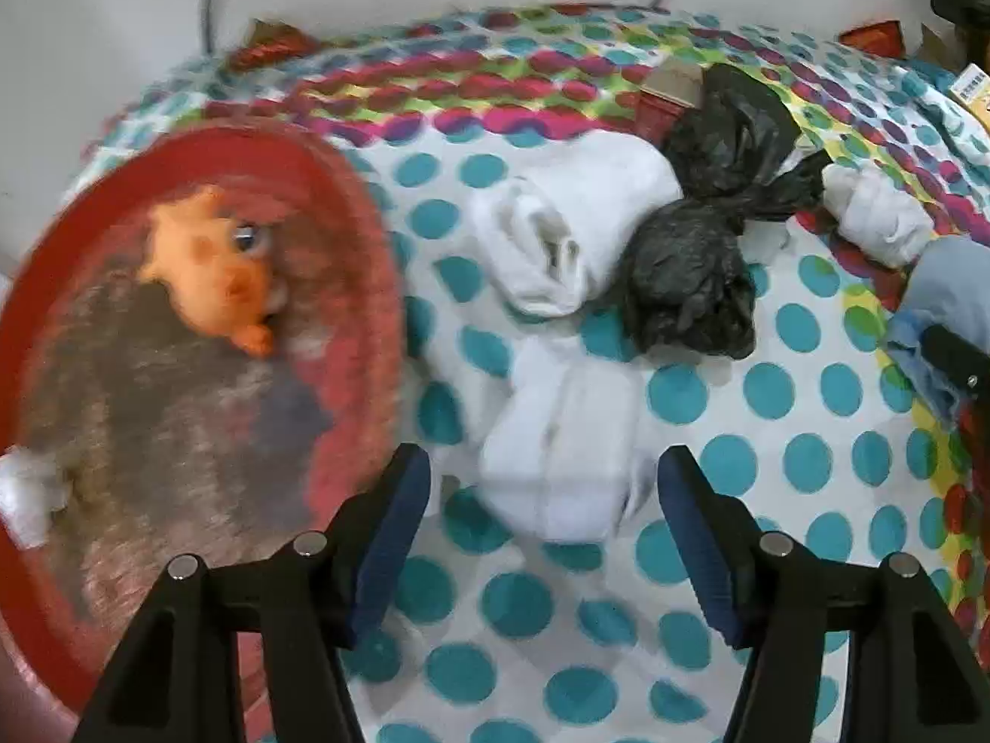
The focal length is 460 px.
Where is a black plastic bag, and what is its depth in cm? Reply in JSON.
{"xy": [685, 288], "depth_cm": 14.5}
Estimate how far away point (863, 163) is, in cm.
24.1
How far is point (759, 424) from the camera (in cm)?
16.6
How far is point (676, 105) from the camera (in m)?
0.193
